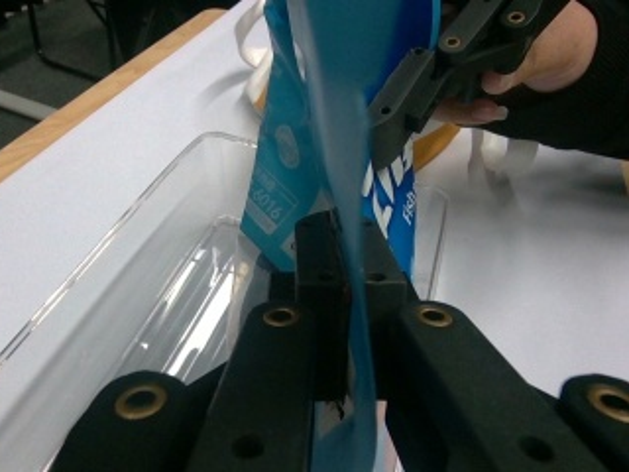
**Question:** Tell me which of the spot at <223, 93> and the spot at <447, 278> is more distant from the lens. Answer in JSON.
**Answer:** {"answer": "spot at <223, 93>"}

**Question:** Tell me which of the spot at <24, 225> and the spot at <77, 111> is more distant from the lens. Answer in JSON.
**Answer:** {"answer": "spot at <77, 111>"}

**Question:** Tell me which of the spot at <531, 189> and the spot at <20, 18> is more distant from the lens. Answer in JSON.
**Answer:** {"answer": "spot at <20, 18>"}

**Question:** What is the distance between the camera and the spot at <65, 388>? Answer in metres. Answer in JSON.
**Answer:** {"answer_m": 0.233}

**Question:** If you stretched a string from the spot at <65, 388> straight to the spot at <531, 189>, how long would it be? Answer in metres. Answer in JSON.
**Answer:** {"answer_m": 0.385}

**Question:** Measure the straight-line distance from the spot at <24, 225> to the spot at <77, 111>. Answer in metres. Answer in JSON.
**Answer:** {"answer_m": 0.194}

